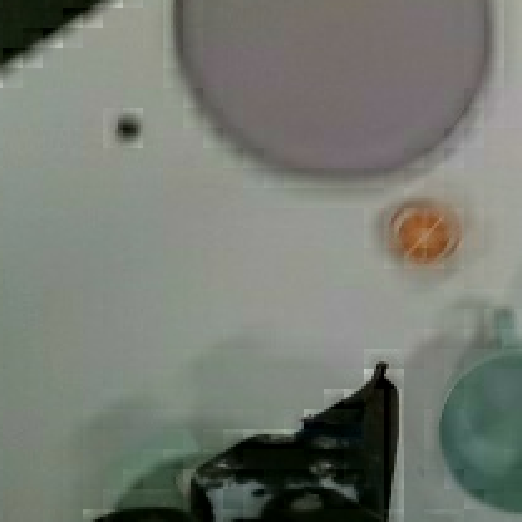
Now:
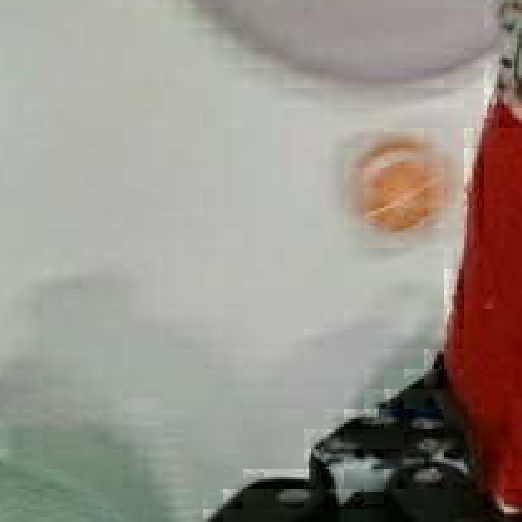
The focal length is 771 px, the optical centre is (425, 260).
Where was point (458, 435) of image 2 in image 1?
on the gripper
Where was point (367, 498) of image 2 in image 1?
on the gripper
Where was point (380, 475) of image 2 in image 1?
on the gripper
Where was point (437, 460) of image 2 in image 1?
on the gripper
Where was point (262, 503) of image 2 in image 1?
on the gripper
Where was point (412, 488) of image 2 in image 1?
on the gripper
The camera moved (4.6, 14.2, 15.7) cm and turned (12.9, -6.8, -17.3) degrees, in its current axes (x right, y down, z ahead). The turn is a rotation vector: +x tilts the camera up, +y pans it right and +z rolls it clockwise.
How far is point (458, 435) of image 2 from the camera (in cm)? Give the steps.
In image 1: it moves with the camera, so can't triangulate
Depth ≈ 12.6 cm
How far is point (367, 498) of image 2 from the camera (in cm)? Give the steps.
In image 1: it moves with the camera, so can't triangulate
Depth ≈ 11.2 cm
